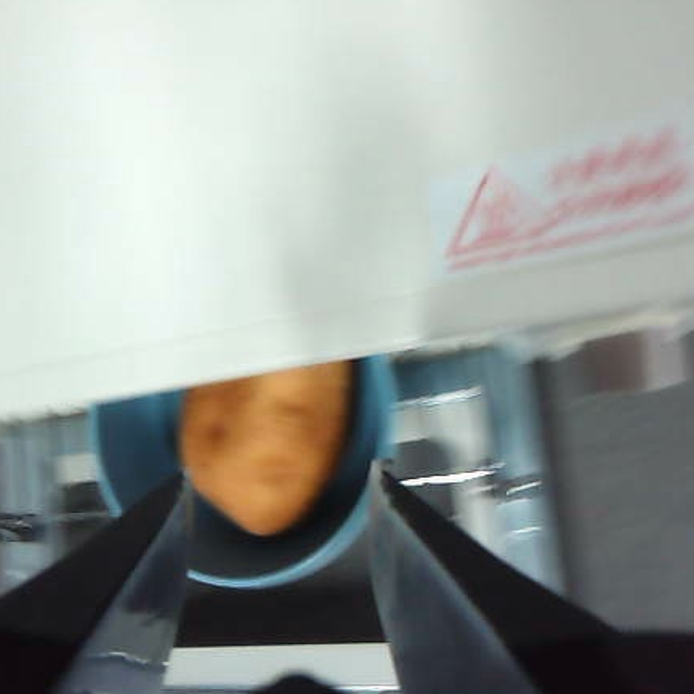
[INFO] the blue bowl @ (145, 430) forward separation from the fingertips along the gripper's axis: 0.146 metres
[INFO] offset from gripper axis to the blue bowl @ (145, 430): Left by 0.058 metres; down by 0.064 metres
